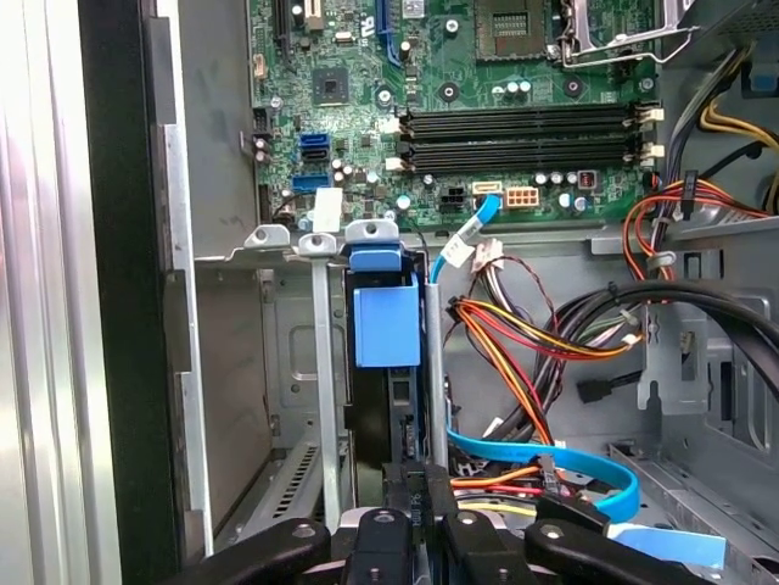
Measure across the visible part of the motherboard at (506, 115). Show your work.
Physical size ≈ 23.2 cm
Endpoints: (255, 115), (655, 115)
Size in pixels = 655 - 255 = 400 px
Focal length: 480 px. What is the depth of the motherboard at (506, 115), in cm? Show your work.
Depth = focal length · physical size / size in pixels = 480 · 23.2 / 400 = 27.8 cm
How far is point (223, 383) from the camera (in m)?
0.234
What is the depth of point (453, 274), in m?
0.305
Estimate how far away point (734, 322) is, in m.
0.213
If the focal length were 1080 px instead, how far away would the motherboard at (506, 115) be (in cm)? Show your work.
Depth = focal length · physical size / size in pixels = 1080 · 23.2 / 400 = 62.6 cm
